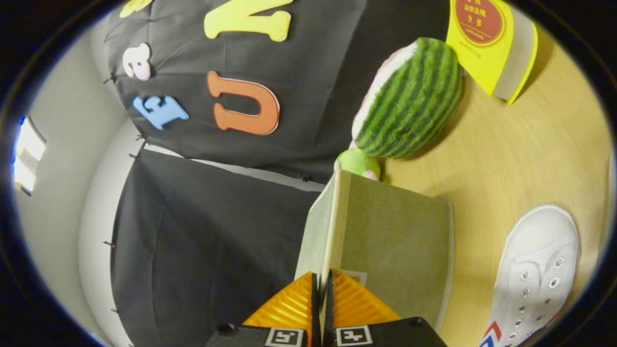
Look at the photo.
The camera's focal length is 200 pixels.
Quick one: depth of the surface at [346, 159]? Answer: 0.502 m
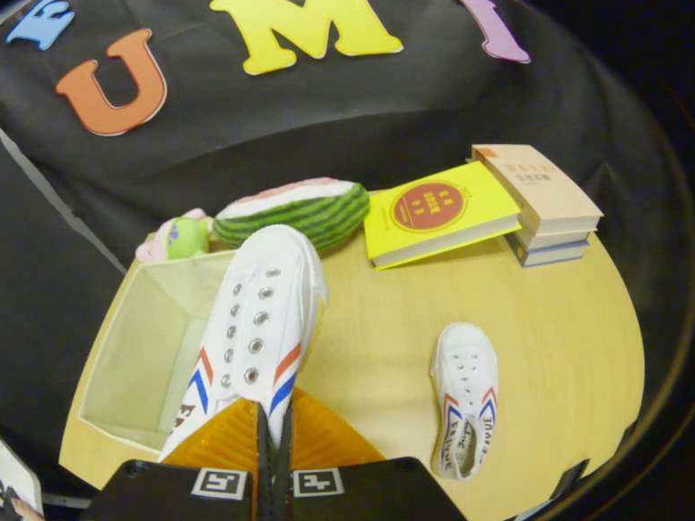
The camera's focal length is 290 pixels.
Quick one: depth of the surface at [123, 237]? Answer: 0.752 m
